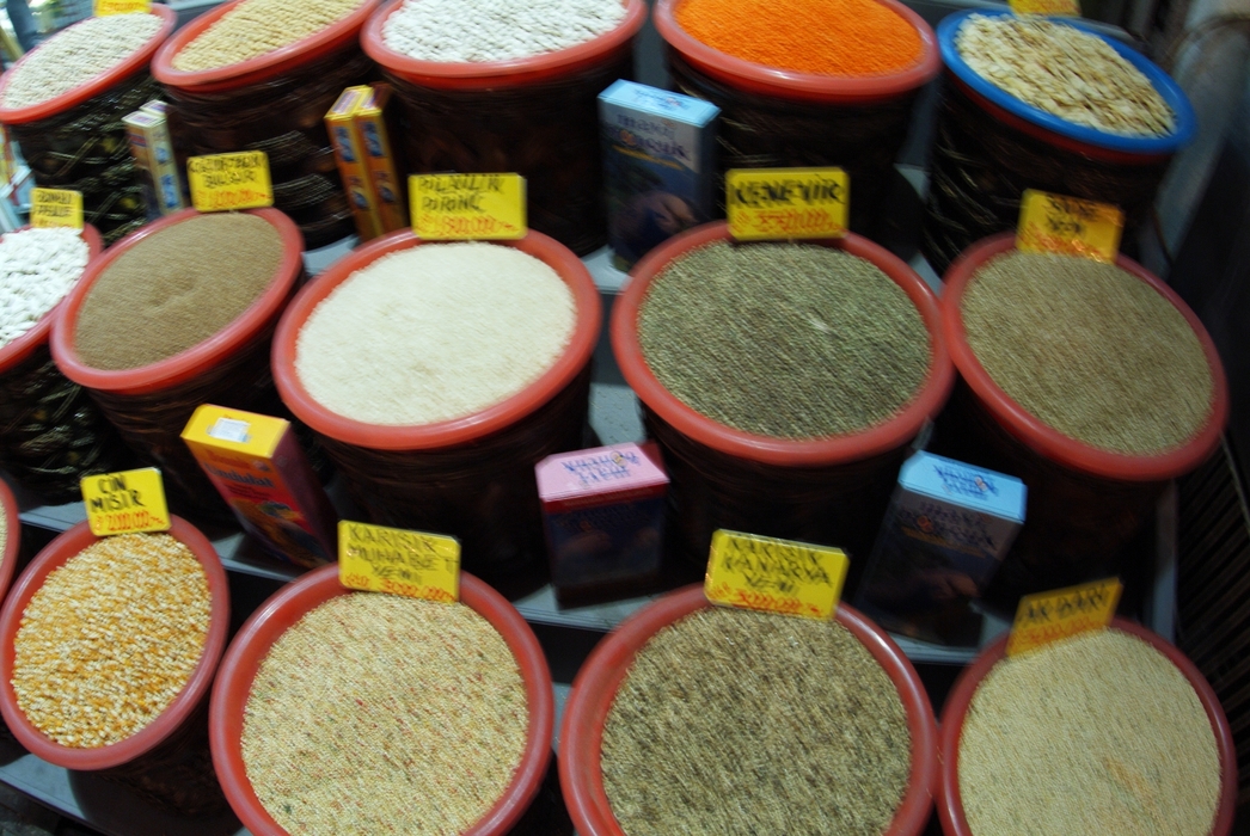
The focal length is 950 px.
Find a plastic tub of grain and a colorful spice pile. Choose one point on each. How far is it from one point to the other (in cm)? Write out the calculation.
Plastic tub of grain: at (1074, 403), depth ~ 80.6 cm
Colorful spice pile: at (783, 338), depth ~ 86.2 cm
Offset across the image ~ 24.6 cm
Depth offset = 86.2 - 80.6 = 5.6 cm
Distance = sqrt(offset across the image**2 + depth offset**2) = sqrt(24.6**2 + 5.6**2) = 25.2 cm
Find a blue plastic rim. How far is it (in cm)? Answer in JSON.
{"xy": [1062, 124], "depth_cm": 85.9}
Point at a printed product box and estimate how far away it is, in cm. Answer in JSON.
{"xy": [941, 547], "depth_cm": 80.0}
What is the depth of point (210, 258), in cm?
102.3
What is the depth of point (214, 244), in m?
1.042
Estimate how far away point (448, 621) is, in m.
0.872
